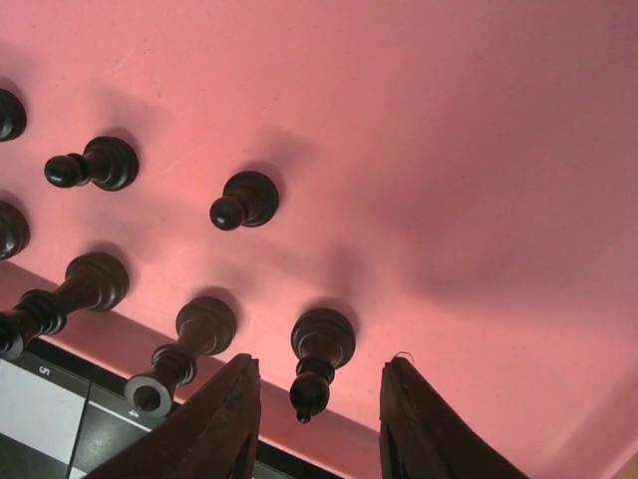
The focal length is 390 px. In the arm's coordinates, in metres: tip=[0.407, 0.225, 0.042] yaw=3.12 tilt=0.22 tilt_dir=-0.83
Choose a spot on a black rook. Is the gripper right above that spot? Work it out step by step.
Black rook: at (189, 344)
Going straight down, the gripper lands at: (323, 377)
Offset right in the image ≈ -0.039 m
Offset up in the image ≈ 0.000 m
Image right, in the arm's axes = (cos(yaw), sin(yaw)) = (cos(3.12), sin(3.12)) = (-1.000, 0.022)
Image up, in the arm's axes = (-sin(yaw), cos(yaw)) = (-0.022, -1.000)
Move = offset right · image right + offset up · image up = -0.039 · (-1.000, 0.022) + 0.000 · (-0.022, -1.000) = (0.039, -0.001) m
Goal = tip + move = (0.407, 0.225) + (0.039, -0.001) = (0.446, 0.224) m
Distance to move = √(0.039² + (-0.001)²) = 0.039 m
Lined up (within 0.02 m)? 0.039 ≥ 0.02, so no
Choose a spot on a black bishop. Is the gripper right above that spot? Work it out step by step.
Black bishop: at (321, 344)
Going straight down, the gripper lands at: (323, 377)
Offset right in the image ≈ -0.003 m
Offset up in the image ≈ 0.000 m
Image right, in the arm's axes = (cos(yaw), sin(yaw)) = (cos(3.12), sin(3.12)) = (-1.000, 0.022)
Image up, in the arm's axes = (-sin(yaw), cos(yaw)) = (-0.022, -1.000)
Move = offset right · image right + offset up · image up = -0.003 · (-1.000, 0.022) + 0.000 · (-0.022, -1.000) = (0.003, 0.000) m
Goal = tip + move = (0.407, 0.225) + (0.003, 0.000) = (0.410, 0.225) m
Distance to move = √(0.003² + 0.000²) = 0.003 m
Lined up (within 0.02 m)? 0.003 < 0.02, so yes
